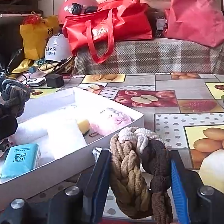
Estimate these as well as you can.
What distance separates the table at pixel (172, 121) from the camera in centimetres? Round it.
approximately 36 centimetres
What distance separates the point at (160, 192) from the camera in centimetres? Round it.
approximately 10 centimetres
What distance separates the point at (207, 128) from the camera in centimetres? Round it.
approximately 32 centimetres
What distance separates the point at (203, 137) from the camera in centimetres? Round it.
approximately 30 centimetres
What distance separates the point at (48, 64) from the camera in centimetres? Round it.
approximately 98 centimetres
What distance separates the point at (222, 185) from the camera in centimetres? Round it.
approximately 18 centimetres
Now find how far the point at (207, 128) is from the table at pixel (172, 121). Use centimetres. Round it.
approximately 7 centimetres
